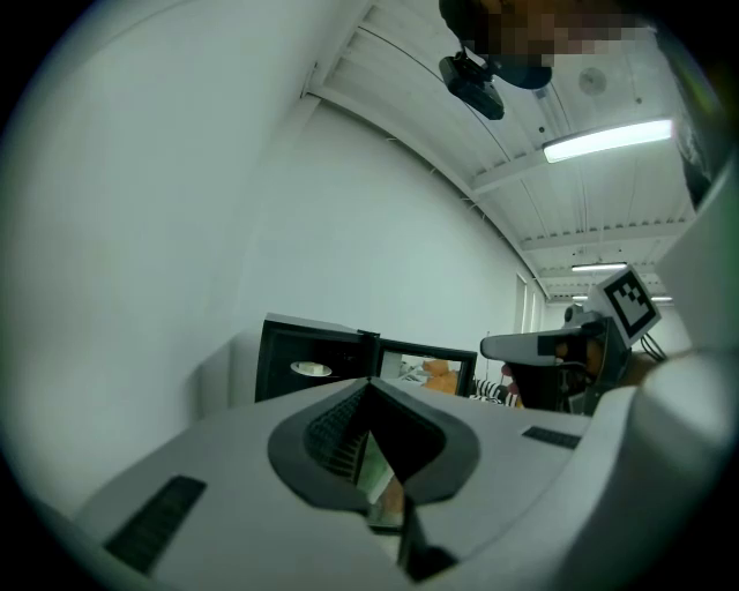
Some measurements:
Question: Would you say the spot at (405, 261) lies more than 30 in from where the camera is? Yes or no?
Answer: Yes.

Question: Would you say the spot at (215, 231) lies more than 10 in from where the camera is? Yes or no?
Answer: Yes.

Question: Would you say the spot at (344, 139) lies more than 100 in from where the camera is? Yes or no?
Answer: No.

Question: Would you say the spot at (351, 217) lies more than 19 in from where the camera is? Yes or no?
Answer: Yes.

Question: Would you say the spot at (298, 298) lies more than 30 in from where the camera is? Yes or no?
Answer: Yes.

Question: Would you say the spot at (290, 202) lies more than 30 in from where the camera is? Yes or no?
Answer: Yes.

